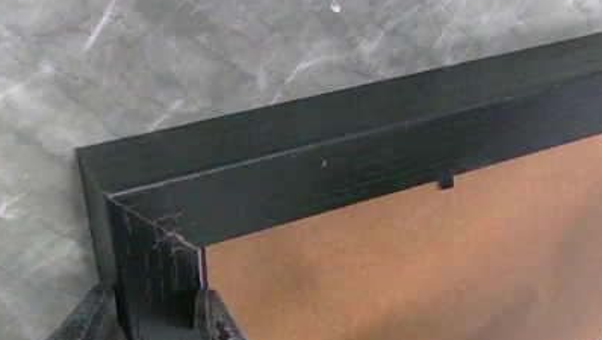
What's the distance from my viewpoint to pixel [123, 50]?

Maybe 13.8 centimetres.

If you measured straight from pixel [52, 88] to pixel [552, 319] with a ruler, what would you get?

Approximately 18.1 centimetres.

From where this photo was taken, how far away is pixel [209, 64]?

Its depth is about 15.0 centimetres.

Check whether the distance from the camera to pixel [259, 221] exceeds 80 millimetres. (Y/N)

Y

